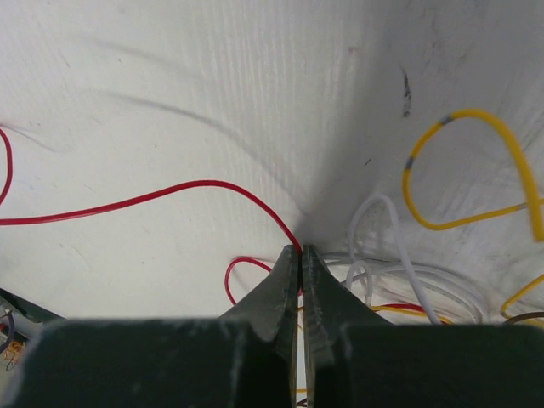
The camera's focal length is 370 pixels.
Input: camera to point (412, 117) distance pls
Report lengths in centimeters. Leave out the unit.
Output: 9.0
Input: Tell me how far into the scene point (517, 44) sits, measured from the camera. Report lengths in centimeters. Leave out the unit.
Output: 6.9
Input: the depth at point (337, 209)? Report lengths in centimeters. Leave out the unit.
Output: 12.6
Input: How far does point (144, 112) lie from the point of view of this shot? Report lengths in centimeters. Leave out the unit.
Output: 13.4
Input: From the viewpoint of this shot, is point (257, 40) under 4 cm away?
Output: No
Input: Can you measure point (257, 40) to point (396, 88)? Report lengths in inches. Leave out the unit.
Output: 1.5
